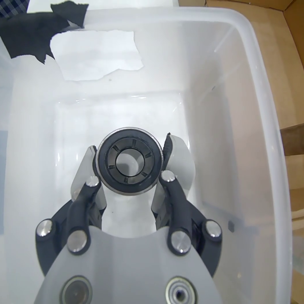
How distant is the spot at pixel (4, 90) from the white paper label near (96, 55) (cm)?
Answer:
8.1
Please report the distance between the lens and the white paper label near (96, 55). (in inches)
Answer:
4.1
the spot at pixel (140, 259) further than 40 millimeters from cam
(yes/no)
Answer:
yes
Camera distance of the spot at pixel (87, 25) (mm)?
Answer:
79
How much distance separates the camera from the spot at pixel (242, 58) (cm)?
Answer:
9.5
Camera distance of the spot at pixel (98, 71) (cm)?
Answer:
12.4
